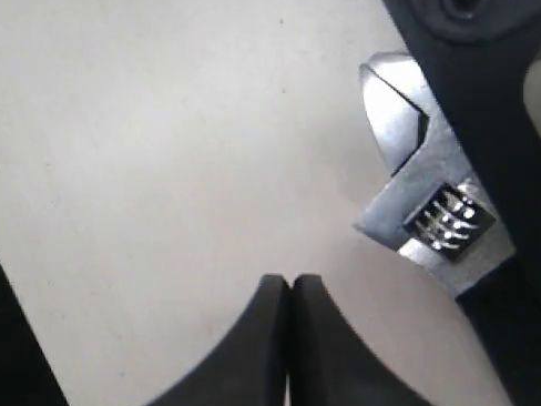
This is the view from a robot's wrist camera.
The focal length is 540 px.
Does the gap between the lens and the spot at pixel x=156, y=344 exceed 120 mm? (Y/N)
Y
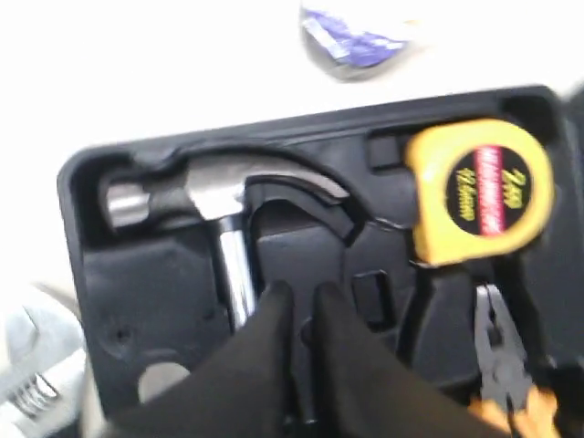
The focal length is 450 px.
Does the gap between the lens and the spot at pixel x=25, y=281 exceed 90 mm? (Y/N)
Y
